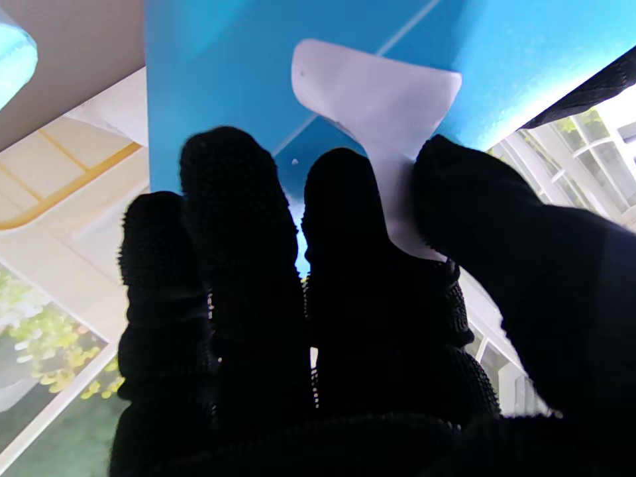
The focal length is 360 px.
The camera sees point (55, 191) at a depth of 14.9in.
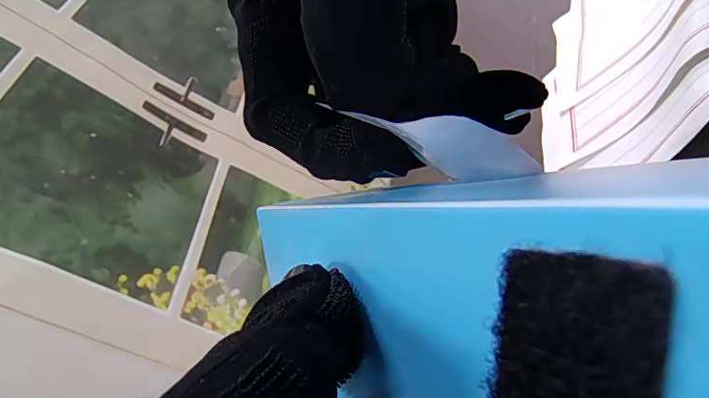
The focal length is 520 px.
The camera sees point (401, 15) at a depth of 5.2in.
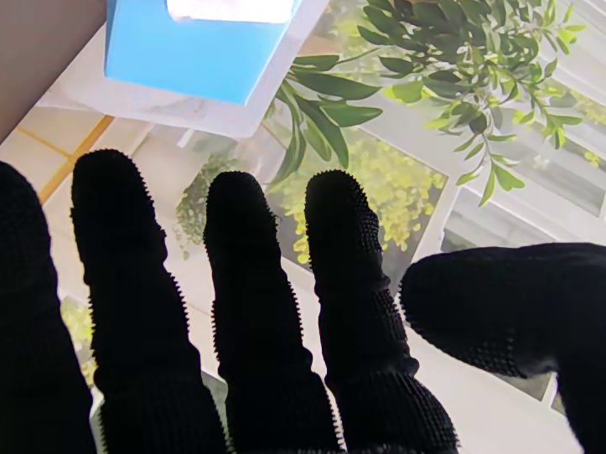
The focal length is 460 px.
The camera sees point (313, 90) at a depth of 20.2in.
